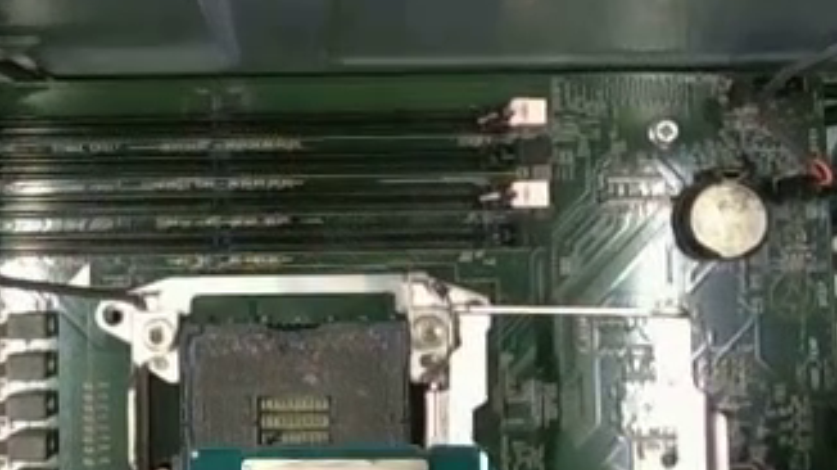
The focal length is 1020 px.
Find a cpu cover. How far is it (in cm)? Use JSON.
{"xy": [435, 342], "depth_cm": 25.9}
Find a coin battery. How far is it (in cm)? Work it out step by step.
Location: (722, 209)
Opposite edges: (671, 215), (768, 215)
Size in pixels = 768 - 671 = 97 px
Actual size: about 2.4 cm
Distance from the camera = focal length * actual size / size in pixels = 1020 * 2.4 / 97 = 25.2 cm
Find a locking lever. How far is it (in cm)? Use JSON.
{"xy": [14, 276], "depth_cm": 26.8}
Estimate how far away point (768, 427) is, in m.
0.26
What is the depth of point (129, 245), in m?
0.27
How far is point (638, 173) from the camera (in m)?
0.27
